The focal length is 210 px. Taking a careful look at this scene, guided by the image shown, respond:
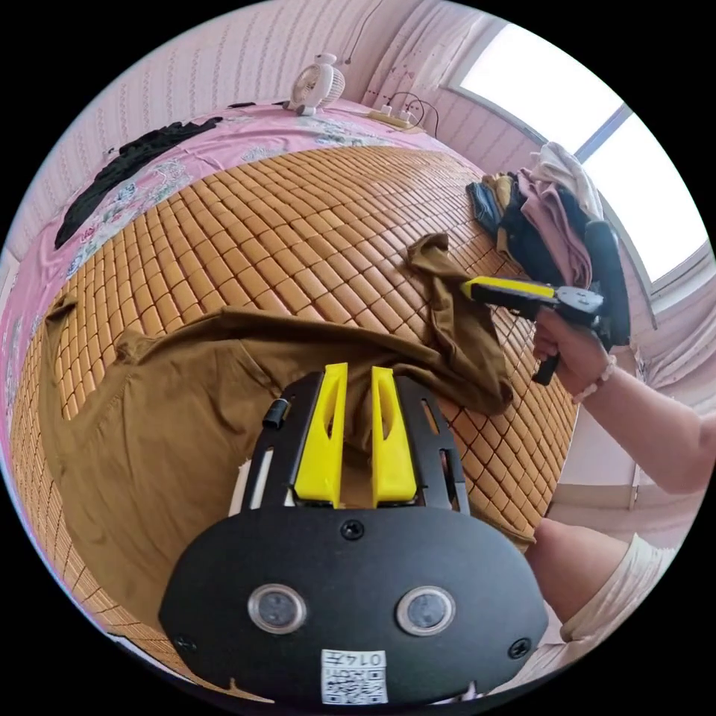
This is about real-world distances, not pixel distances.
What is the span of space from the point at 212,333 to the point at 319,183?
0.348 meters

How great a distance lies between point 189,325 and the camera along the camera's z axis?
179 millimetres

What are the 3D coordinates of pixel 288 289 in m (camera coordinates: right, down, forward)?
(-0.087, -0.092, 0.236)

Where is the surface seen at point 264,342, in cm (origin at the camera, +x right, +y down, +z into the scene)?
(-9.8, -2.4, 20.3)

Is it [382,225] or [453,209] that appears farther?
[453,209]

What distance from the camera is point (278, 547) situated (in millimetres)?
40

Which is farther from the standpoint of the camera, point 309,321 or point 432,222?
point 432,222

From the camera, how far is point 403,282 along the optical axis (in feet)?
0.945

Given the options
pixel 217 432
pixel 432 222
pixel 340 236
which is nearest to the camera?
pixel 217 432

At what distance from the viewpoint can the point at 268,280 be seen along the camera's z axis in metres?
0.232

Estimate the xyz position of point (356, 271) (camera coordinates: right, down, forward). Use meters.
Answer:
(-0.005, -0.128, 0.269)

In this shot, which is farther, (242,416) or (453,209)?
(453,209)

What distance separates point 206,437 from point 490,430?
350mm

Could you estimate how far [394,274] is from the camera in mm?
287

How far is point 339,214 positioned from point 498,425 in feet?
1.362

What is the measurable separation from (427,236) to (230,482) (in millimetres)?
450

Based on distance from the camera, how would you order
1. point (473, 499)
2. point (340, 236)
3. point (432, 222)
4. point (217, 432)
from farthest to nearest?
1. point (432, 222)
2. point (340, 236)
3. point (473, 499)
4. point (217, 432)

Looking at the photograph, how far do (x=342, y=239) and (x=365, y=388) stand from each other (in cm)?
22.1

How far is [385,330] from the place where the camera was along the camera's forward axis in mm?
257

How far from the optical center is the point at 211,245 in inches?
8.71

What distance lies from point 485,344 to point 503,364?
0.153 ft

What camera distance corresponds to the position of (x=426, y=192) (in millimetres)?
398

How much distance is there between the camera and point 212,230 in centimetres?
22.7
